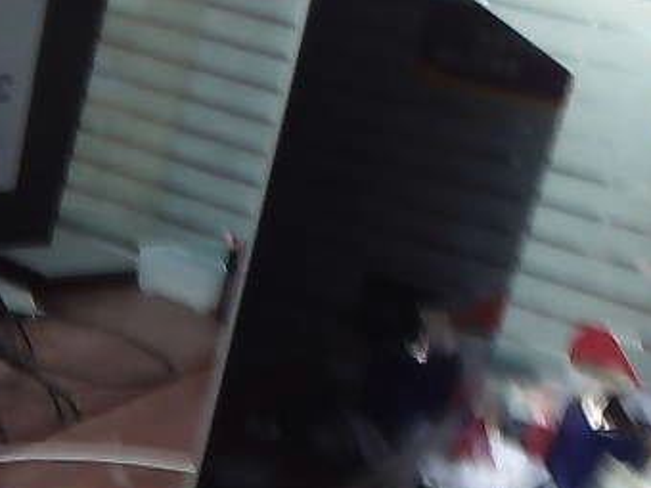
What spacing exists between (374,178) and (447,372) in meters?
0.379

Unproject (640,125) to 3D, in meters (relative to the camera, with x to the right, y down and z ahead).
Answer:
(0.485, -0.183, 1.334)

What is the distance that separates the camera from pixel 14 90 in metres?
1.009

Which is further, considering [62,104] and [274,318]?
[62,104]

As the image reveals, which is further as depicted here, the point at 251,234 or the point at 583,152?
the point at 583,152

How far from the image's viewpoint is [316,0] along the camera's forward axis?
16.38 inches

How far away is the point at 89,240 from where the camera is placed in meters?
1.753

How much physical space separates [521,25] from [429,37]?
89.3 cm

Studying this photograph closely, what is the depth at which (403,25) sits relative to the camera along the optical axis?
0.511 metres

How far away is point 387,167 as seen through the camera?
0.554 meters

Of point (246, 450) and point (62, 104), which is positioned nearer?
point (246, 450)

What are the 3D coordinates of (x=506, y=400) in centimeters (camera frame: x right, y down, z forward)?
(27.9, 24.2, 132.4)

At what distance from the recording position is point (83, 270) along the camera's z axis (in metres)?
1.540

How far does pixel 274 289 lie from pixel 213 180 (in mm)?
1231

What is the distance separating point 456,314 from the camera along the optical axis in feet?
2.706

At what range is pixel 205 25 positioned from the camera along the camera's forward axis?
1.642m

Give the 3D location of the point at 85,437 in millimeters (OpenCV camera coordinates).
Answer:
(-266, 215, 969)

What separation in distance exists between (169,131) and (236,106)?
149 mm

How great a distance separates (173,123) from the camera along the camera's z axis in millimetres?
1688

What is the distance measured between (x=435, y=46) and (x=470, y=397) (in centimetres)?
54.1

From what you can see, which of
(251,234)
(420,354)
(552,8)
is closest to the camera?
(251,234)

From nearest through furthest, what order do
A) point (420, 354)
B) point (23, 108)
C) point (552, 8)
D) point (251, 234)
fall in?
point (251, 234)
point (420, 354)
point (23, 108)
point (552, 8)

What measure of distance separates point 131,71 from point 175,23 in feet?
0.426
